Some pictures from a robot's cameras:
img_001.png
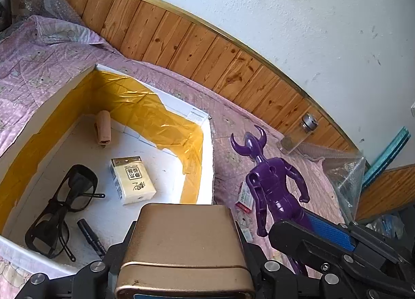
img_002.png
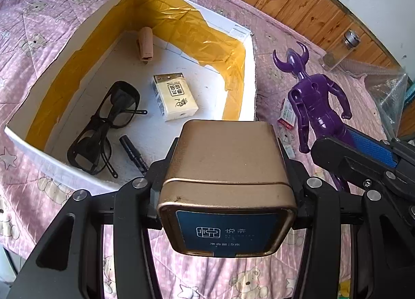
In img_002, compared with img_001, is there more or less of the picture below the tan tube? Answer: More
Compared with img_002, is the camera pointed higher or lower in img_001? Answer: Higher
